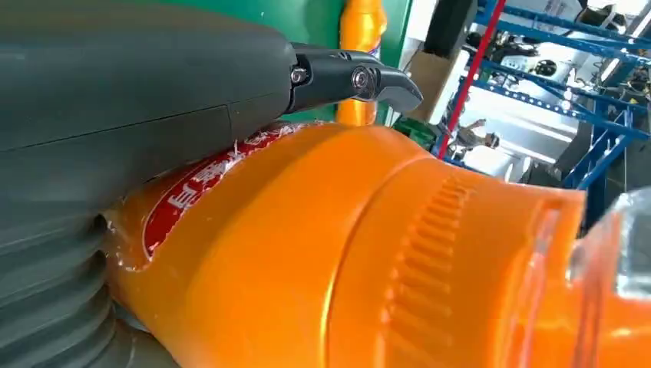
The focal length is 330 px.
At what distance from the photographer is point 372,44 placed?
1.802ft
